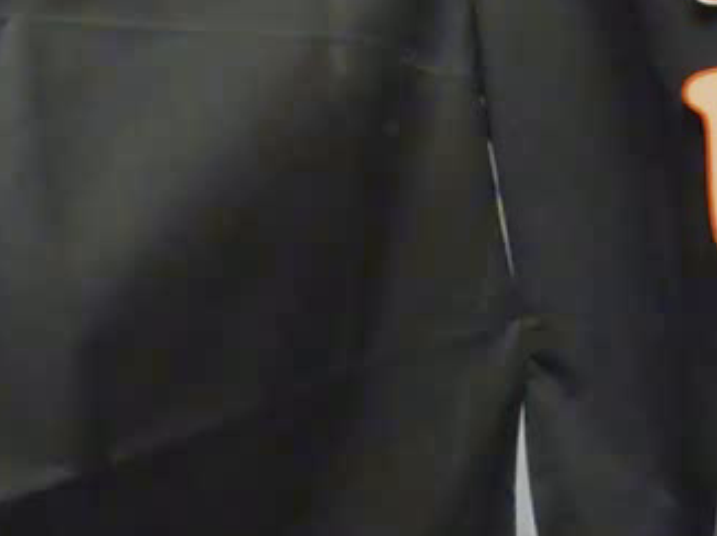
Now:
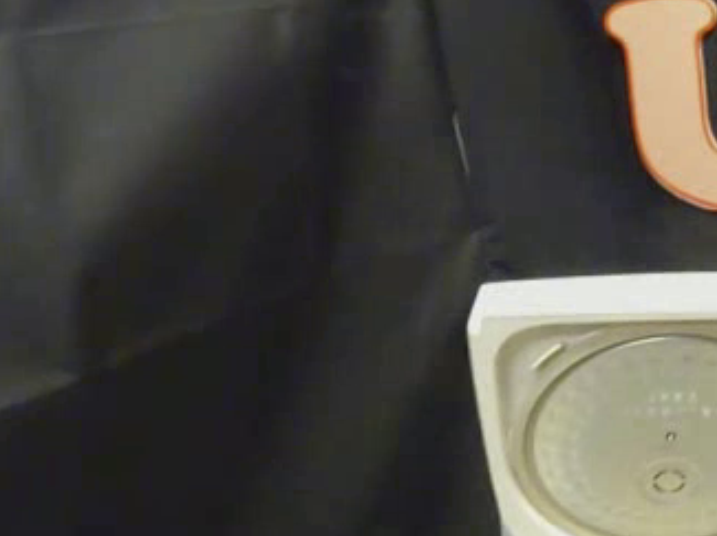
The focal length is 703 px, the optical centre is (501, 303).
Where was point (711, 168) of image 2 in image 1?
out of view
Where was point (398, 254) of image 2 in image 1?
[434, 346]
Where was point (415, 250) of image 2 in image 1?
[453, 341]
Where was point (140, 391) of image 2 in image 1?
[148, 491]
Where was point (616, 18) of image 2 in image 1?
[697, 88]
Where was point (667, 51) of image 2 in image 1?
out of view
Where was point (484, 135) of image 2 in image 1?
[525, 209]
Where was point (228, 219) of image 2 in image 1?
[263, 282]
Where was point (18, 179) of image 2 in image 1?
[17, 200]
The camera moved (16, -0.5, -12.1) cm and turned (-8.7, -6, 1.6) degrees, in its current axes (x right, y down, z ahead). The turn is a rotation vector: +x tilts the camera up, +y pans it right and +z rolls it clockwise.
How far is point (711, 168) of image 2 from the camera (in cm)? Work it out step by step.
In image 1: out of view, so can't triangulate
Depth by eye ≈ 82.9 cm
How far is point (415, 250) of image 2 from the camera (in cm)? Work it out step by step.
In image 1: (453, 341)
Lens distortion: too large to triangulate
Depth by eye ≈ 103.3 cm
